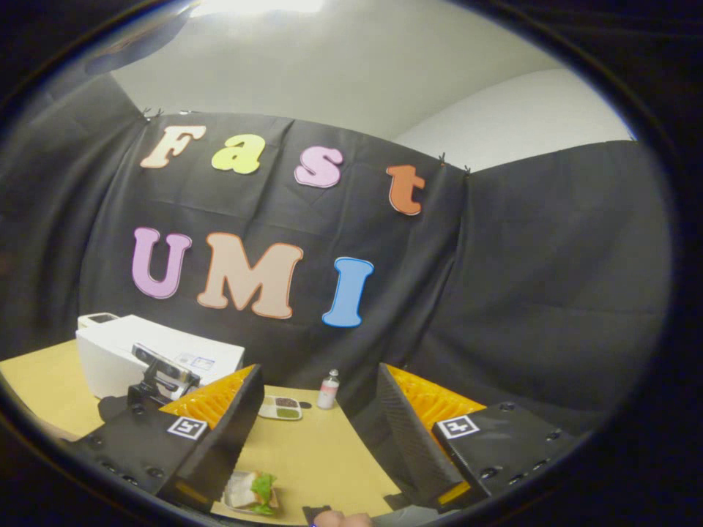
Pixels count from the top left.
Distance of the point at (260, 104) from camera < 300cm?

yes

Tell me which of the point at (269, 149) and the point at (339, 121) sits nearer to the lens.

the point at (269, 149)

depth check: the point at (190, 216) beyond the point at (384, 331)?

no

what depth is the point at (427, 162) at

106.4cm

